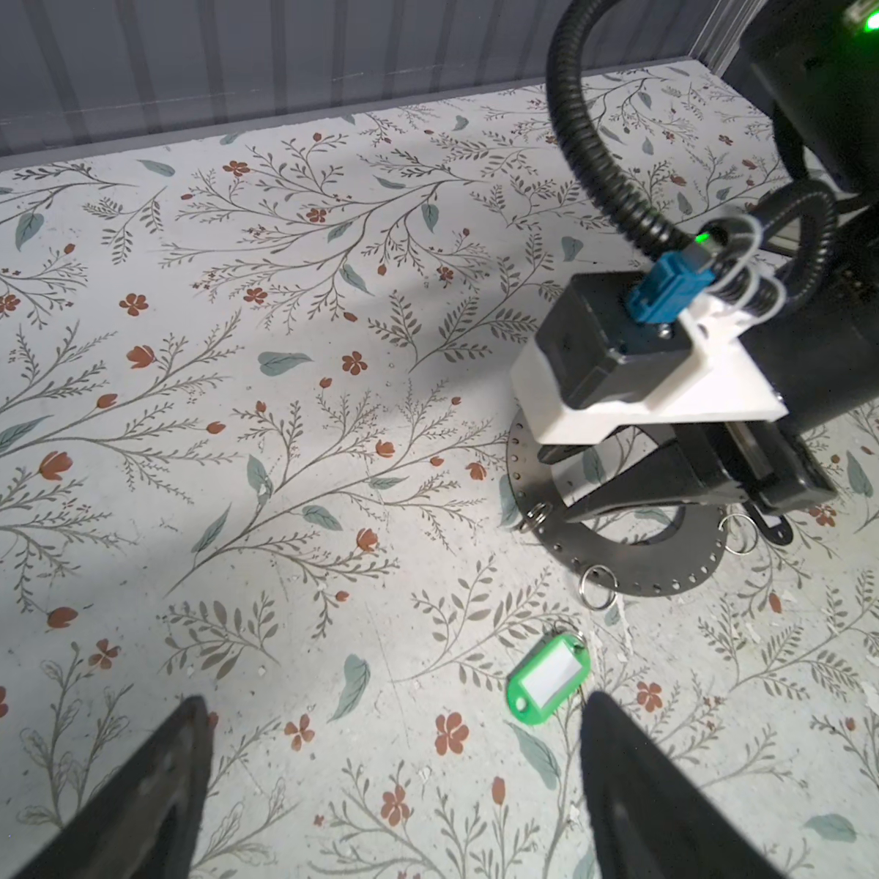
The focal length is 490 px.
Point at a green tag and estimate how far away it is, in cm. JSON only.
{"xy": [549, 679], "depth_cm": 24.1}
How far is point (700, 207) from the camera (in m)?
0.463
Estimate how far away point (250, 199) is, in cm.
37.2
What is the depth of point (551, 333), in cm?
15.3
